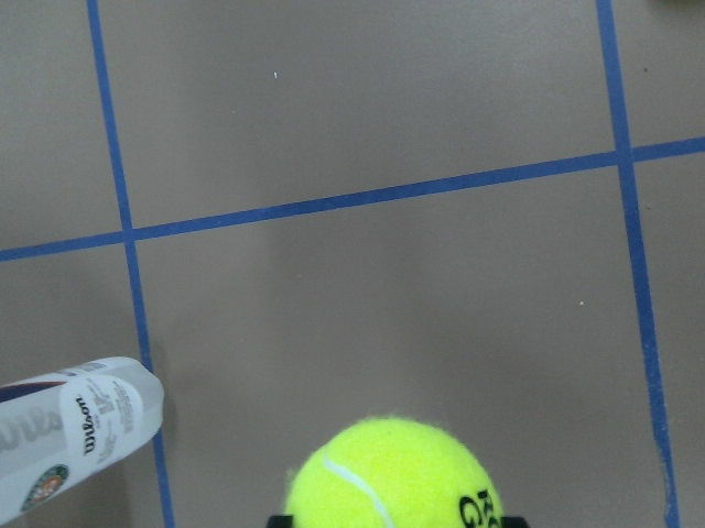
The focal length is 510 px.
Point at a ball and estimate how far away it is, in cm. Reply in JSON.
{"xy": [388, 472], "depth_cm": 14.1}
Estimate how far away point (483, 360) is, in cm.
39.2
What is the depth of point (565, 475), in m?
0.382
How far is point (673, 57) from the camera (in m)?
0.353
